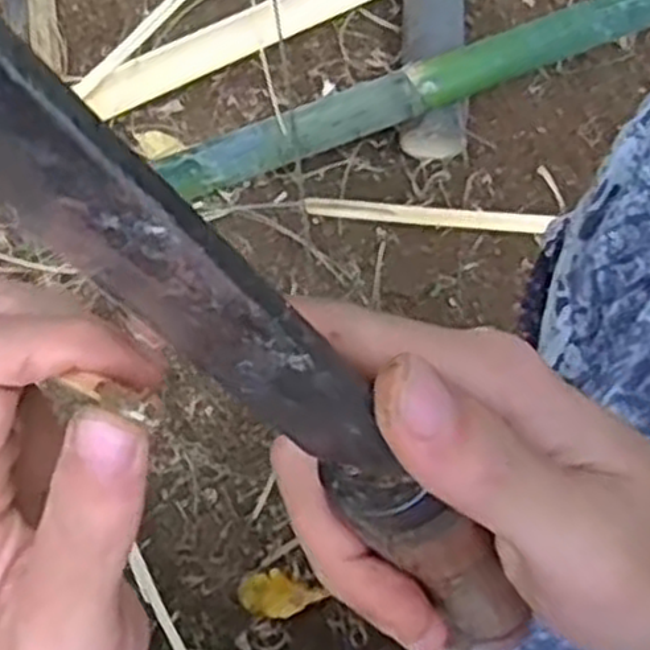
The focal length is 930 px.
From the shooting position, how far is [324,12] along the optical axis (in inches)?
36.10

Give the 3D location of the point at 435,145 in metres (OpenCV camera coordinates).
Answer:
(0.105, -0.174, 0.897)

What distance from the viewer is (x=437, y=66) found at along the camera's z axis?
0.850 meters

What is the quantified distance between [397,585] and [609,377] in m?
0.261

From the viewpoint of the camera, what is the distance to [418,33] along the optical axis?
35.68 inches

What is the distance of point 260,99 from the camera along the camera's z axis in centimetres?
92.1

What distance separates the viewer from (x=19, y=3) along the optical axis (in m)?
0.894

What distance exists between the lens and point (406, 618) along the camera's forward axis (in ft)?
0.770

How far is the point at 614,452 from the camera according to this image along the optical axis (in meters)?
0.222

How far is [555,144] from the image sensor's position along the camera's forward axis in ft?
3.124

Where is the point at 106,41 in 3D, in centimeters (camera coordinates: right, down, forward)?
(-22.3, -28.9, 90.7)

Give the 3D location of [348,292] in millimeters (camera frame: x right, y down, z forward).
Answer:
(20, -33, 884)

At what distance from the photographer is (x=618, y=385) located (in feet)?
1.523
